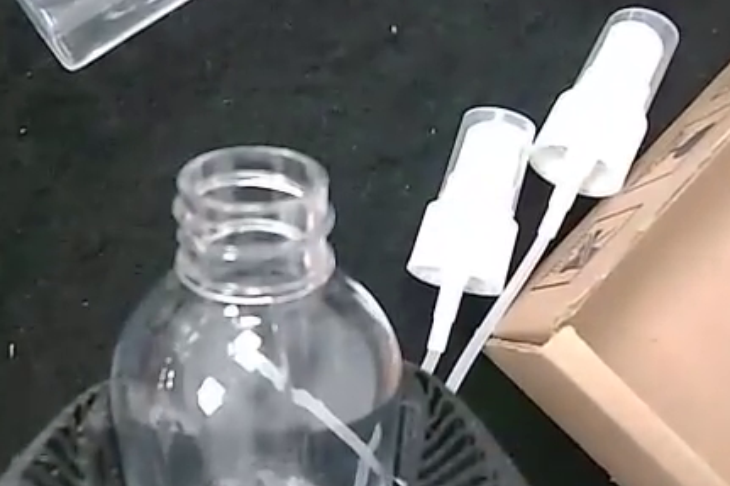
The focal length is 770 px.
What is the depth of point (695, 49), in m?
0.192
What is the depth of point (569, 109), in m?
0.181
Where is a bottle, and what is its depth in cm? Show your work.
Pixel: (258, 378)
Endpoints: (117, 431), (400, 431)
Span in the image = 400 − 117 = 283 px
Physical span ≈ 4.2 cm
Distance = focal length × physical span ÷ span in the image = 770 × 4.2 ÷ 283 = 11.4 cm
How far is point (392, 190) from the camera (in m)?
0.189
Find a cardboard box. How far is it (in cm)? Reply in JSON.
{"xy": [680, 331], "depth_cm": 18.9}
